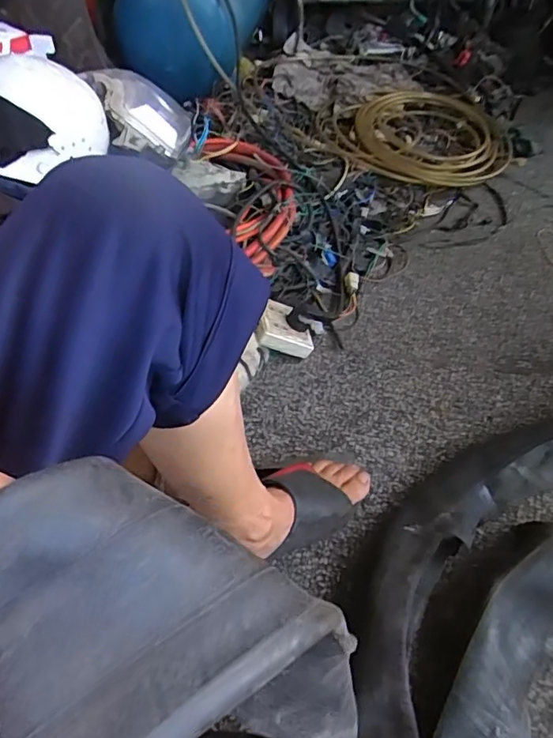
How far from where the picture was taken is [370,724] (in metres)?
0.447

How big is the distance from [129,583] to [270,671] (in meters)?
0.049

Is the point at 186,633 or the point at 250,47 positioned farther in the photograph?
the point at 250,47

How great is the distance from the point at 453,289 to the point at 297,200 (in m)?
0.305

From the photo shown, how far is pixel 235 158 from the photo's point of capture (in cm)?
102.1

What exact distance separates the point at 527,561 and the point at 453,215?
71.7cm

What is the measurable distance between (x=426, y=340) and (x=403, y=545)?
35.0 cm

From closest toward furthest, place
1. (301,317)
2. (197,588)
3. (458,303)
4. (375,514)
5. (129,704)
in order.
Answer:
(129,704) < (197,588) < (375,514) < (301,317) < (458,303)

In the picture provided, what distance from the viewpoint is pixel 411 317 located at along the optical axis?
83.7 cm

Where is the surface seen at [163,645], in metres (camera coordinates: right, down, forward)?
(-0.031, 0.077, 0.145)

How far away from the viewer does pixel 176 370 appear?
0.278 meters

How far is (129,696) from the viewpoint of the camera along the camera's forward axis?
136mm

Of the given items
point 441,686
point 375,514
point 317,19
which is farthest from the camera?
point 317,19

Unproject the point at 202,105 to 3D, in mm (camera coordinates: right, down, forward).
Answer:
(-161, -576, 1145)

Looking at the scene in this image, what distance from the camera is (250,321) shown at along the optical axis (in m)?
0.330

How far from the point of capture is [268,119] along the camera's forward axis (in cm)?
109.5

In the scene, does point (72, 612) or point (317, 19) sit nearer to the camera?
point (72, 612)

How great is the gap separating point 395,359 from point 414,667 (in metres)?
0.407

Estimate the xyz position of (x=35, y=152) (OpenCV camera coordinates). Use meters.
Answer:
(-0.343, -0.309, 0.746)

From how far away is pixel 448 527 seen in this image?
22.08 inches

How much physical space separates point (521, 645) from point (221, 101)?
44.72 inches

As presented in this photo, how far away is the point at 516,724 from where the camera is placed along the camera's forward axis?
470mm

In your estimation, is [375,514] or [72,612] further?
[375,514]
